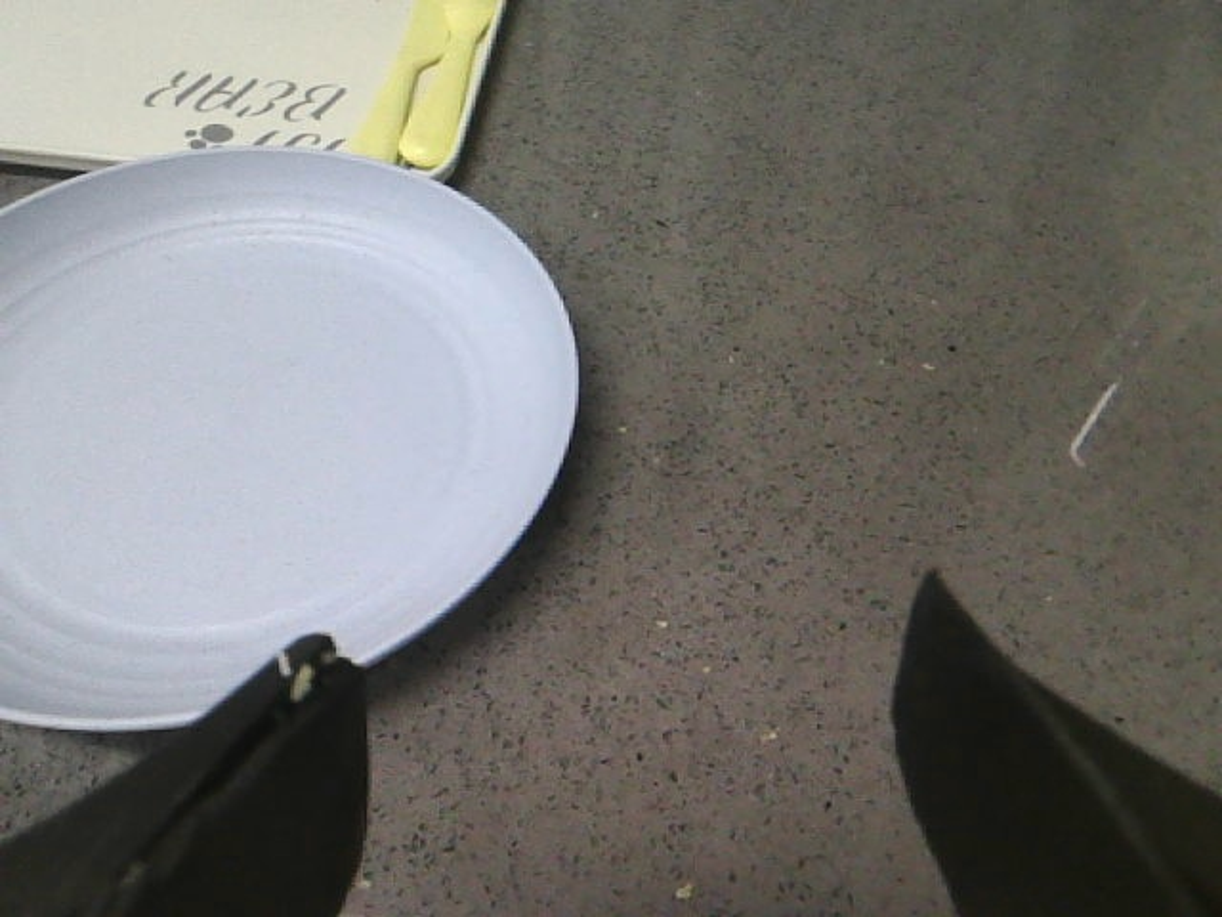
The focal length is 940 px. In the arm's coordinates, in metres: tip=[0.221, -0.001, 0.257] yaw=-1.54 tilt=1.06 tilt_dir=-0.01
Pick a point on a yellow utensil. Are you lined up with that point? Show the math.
Yellow utensil: pixel (442, 109)
Where the gripper would land if lowered vertically: below the image
Gap right in the image ≈ -0.068 m
Gap up in the image ≈ 0.328 m
Image right, in the arm's axes = (cos(yaw), sin(yaw)) = (cos(-1.54), sin(-1.54)) = (0.031, -1.000)
Image up, in the arm's axes = (-sin(yaw), cos(yaw)) = (1.000, 0.031)
Move = gap right * image right + gap up * image up = -0.068 * (0.031, -1.000) + 0.328 * (1.000, 0.031) = (0.326, 0.078) m
New position = tip + move = (0.221, -0.001) + (0.326, 0.078) = (0.547, 0.077) m
Distance to move = sqrt(0.326^2 + 0.078^2) = 0.335 m
Lined up (within 0.02 m)? 0.335 >= 0.02, so no
